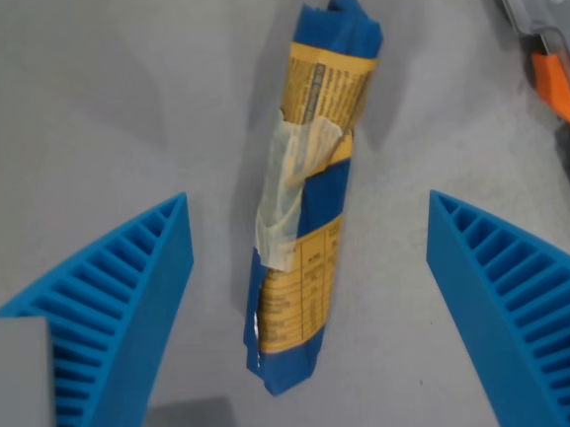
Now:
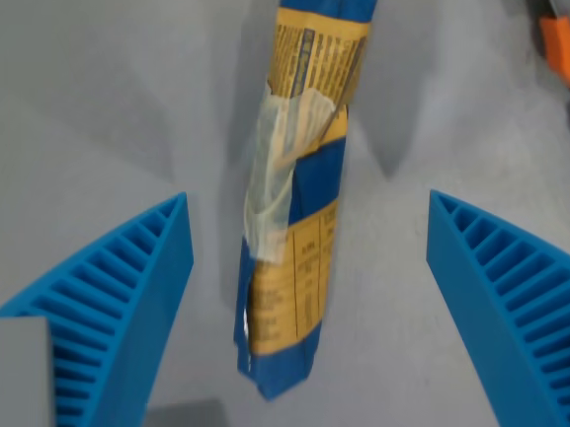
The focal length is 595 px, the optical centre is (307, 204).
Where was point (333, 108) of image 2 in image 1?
[340, 134]
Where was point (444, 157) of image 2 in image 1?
[440, 176]
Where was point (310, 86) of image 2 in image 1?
[320, 114]
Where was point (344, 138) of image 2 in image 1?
[348, 160]
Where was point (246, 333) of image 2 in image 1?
[256, 335]
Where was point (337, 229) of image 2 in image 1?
[340, 241]
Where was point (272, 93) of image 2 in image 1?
[284, 119]
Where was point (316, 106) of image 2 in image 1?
[325, 132]
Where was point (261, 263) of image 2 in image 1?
[271, 272]
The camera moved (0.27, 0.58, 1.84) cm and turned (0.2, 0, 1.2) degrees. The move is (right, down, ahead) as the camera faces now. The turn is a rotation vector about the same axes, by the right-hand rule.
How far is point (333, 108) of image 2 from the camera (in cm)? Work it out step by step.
In image 1: (340, 134)
Lens distortion: small
With the camera's turn undone = (340, 134) rotated by (-0.2, 0, -1.2) degrees = (339, 135)
Shift in y = 135 - 108 = 27 px
Pixels from centre = 135 - 204 = -69 px
Depth = (focal length · move down - pixels from centre · move ahead) / shift = (595 · 0.58 - (-69) · 1.84) / 27 = (345.1 - (-126.96)) / 27 = 472.06 / 27 = 17.5 cm
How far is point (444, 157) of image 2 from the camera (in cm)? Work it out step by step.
In image 1: (440, 176)
Lens distortion: small
With the camera's turn undone = (440, 176) rotated by (-0.2, 0, -1.2) degrees = (439, 175)
Shift in y = 175 - 157 = 18 px
Pixels from centre = 175 - 204 = -29 px
Depth = (focal length · move down - pixels from centre · move ahead) / shift = (595 · 0.58 - (-29) · 1.84) / 18 = (345.1 - (-53.36)) / 18 = 398.46 / 18 = 22.1 cm
